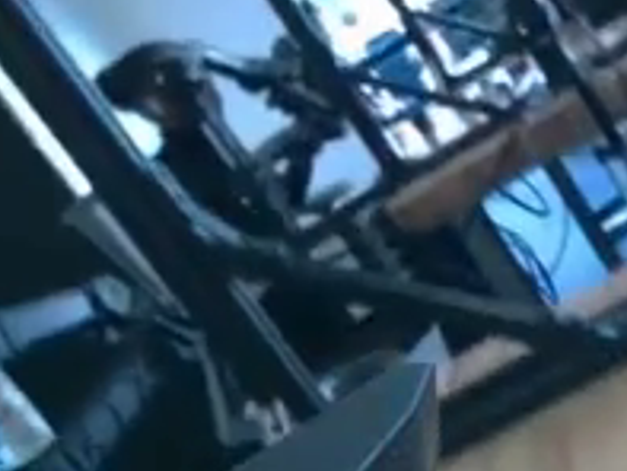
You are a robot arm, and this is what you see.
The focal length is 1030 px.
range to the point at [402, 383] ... 10.2 centimetres.
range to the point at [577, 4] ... 56.2 centimetres.
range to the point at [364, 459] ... 8.3 centimetres.
